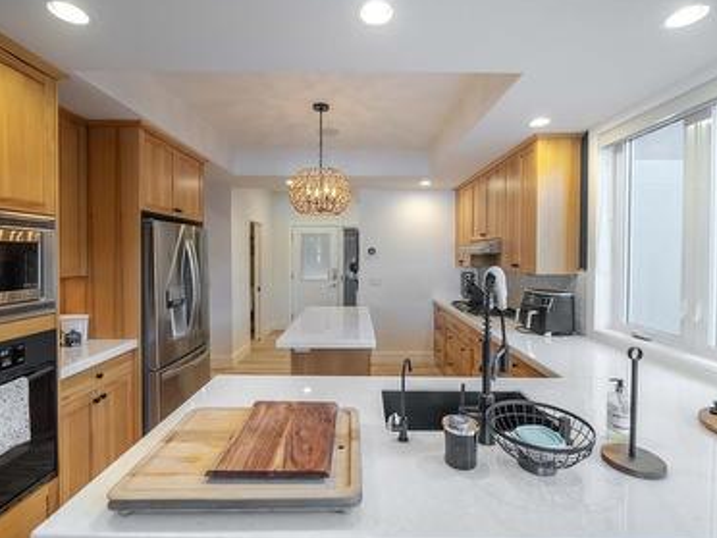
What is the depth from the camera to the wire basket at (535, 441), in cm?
99.0
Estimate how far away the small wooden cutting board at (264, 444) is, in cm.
102.7
